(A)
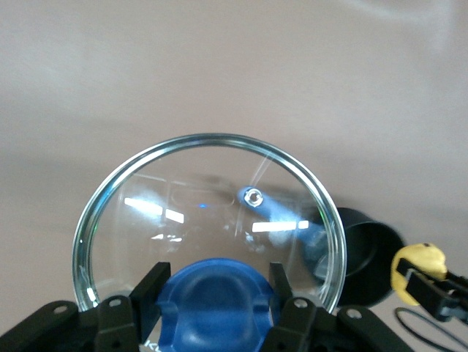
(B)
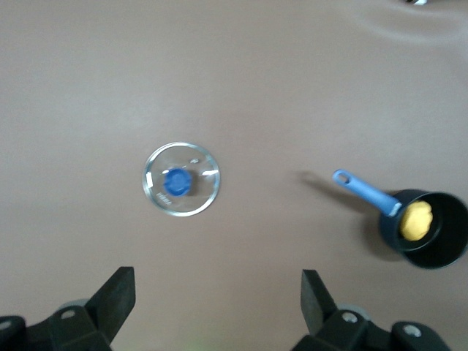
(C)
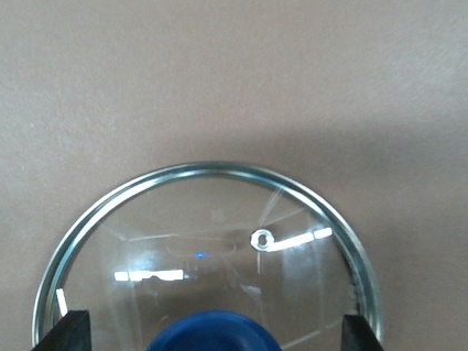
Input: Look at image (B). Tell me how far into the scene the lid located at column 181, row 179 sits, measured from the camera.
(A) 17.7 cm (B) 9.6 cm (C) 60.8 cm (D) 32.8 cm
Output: (C) 60.8 cm
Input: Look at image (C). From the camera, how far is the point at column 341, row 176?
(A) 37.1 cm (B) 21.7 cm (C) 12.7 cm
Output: (B) 21.7 cm
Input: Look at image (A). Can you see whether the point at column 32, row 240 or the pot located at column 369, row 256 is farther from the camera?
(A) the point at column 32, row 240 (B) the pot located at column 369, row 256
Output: (B) the pot located at column 369, row 256
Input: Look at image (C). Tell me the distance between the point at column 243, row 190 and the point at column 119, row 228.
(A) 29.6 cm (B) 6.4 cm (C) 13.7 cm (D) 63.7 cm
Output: (B) 6.4 cm
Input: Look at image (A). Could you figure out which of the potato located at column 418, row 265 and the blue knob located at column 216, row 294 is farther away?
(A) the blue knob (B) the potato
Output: (B) the potato
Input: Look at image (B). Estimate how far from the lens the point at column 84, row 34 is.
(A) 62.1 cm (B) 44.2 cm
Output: (A) 62.1 cm
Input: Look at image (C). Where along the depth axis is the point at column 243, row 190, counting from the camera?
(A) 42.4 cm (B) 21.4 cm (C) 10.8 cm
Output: (B) 21.4 cm
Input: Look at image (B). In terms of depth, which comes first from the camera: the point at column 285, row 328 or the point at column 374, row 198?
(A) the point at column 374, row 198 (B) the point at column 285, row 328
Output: (A) the point at column 374, row 198
